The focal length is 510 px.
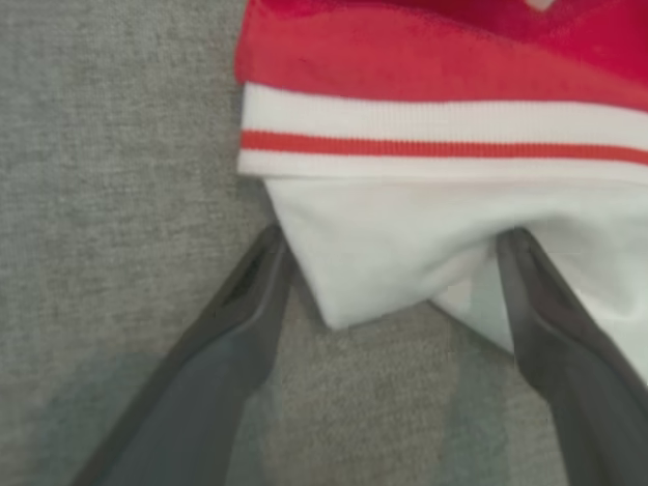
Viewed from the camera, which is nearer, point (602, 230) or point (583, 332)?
point (583, 332)

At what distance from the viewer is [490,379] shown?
10.6 cm

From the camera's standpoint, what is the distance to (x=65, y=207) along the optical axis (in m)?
0.093

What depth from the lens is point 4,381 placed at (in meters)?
0.088

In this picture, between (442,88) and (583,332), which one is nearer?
(583,332)

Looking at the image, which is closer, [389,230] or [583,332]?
[583,332]

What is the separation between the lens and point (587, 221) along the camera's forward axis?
96 millimetres

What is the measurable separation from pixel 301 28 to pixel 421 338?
0.067 m

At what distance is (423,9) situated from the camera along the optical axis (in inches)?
4.07

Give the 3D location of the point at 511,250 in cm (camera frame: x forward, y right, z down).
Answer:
(9.3, 3.6, 0.1)

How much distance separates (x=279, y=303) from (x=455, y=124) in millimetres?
48

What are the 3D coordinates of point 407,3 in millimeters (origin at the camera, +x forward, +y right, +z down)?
(102, 18, -51)

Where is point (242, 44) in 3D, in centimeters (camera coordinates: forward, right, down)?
(9.9, -1.6, -3.9)

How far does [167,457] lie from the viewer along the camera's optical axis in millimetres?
66

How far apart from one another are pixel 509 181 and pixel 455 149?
1.2cm

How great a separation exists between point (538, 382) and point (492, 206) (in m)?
0.033

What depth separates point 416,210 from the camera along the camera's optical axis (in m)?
0.096

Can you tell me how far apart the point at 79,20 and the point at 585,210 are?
10.5 centimetres

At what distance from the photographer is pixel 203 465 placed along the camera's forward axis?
71 mm

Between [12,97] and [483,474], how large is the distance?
11.5 cm

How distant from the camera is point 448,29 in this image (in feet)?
0.337
